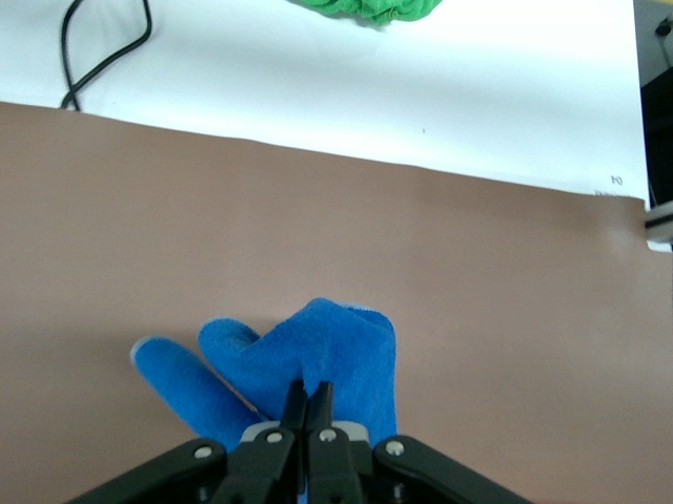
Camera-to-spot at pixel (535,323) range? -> I'd say 0.465 m.
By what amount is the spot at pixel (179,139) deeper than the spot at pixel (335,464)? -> I'd say 0.352 m.
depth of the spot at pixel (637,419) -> Roughly 0.459 m from the viewpoint.
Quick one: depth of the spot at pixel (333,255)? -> Depth: 0.447 m.
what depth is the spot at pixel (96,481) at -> Roughly 0.365 m.
